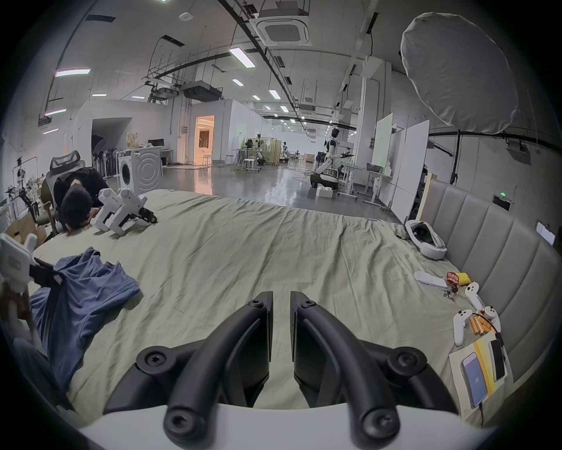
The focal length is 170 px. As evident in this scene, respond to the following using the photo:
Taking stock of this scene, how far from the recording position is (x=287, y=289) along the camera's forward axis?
38.3cm

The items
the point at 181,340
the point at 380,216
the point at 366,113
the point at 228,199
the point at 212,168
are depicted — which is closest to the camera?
the point at 181,340

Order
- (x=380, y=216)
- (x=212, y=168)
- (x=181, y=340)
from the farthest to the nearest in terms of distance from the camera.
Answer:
(x=212, y=168), (x=380, y=216), (x=181, y=340)

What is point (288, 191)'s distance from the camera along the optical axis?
3.632 m

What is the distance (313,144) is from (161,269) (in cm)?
690.7

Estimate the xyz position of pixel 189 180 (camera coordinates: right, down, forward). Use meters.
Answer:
(-2.470, -1.226, 3.948)

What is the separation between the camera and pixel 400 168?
101.95 inches

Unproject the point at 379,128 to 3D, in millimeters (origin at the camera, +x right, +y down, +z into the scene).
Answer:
(2475, -2427, 3248)

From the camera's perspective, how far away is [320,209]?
2648 millimetres

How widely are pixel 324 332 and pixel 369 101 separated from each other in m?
6.485

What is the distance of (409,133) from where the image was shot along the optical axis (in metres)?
2.170

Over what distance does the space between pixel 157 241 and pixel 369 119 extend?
6.208 meters

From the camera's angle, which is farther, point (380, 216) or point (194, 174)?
point (194, 174)

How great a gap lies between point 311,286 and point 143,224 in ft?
2.326

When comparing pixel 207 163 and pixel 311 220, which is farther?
pixel 207 163

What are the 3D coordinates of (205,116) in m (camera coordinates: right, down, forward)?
(-3.237, -4.668, 5.697)

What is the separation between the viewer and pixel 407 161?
7.534 feet

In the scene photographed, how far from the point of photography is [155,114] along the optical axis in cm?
452.6

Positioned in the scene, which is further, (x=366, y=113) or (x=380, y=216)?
(x=366, y=113)

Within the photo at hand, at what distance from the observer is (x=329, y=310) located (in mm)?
333

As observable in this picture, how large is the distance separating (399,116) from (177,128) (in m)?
8.678

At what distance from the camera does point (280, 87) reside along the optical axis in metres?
5.342

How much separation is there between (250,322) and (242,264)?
0.390 m
